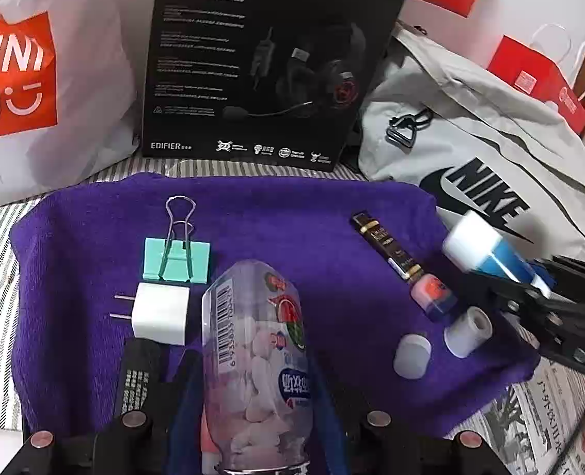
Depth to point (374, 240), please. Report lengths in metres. roughly 0.274 metres
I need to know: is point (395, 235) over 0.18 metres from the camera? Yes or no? yes
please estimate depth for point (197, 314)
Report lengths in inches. roughly 7.1 inches
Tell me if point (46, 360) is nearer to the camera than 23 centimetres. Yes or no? yes
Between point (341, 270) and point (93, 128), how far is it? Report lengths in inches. roughly 9.0 inches
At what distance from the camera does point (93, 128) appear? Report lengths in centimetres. roughly 20.8 centimetres
